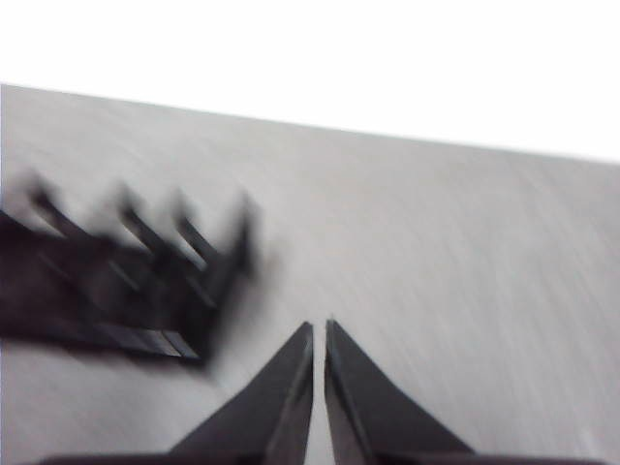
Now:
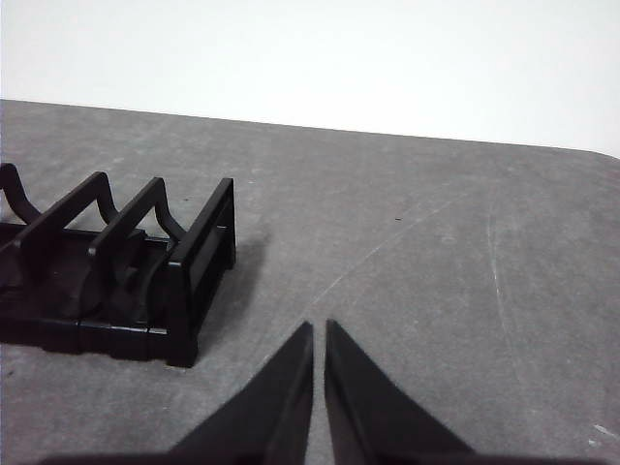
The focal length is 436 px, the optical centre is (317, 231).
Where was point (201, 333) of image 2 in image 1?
[217, 338]
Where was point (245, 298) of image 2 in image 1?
[259, 305]
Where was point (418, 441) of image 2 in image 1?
on the gripper
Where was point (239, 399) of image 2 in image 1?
on the gripper
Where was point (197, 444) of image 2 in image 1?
on the gripper
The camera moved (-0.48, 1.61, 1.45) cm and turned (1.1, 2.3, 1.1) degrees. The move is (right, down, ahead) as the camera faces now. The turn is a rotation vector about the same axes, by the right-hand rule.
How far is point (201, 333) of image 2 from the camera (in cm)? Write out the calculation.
Match in image 1: (217, 338)
Lens distortion: small
Corrected for the turn = (217, 338) rotated by (-1.1, -2.3, -1.1) degrees = (200, 350)
Shift in y = 350 − 333 = 17 px
Pixels from centre = 350 − 231 = 119 px
Depth = (focal length × move down − pixels from centre × move ahead) ÷ shift = (436 × 1.61 − 119 × 1.45) ÷ 17 = (701.96 − 172.55) ÷ 17 = 529.41 ÷ 17 = 31.1 cm
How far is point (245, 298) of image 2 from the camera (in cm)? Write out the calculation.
Match in image 1: (259, 305)
Lens distortion: small
Corrected for the turn = (259, 305) rotated by (-1.1, -2.3, -1.1) degrees = (242, 315)
Shift in y = 315 − 298 = 17 px
Pixels from centre = 315 − 231 = 84 px
Depth = (focal length × move down − pixels from centre × move ahead) ÷ shift = (436 × 1.61 − 84 × 1.45) ÷ 17 = (701.96 − 121.8) ÷ 17 = 580.16 ÷ 17 = 34.1 cm
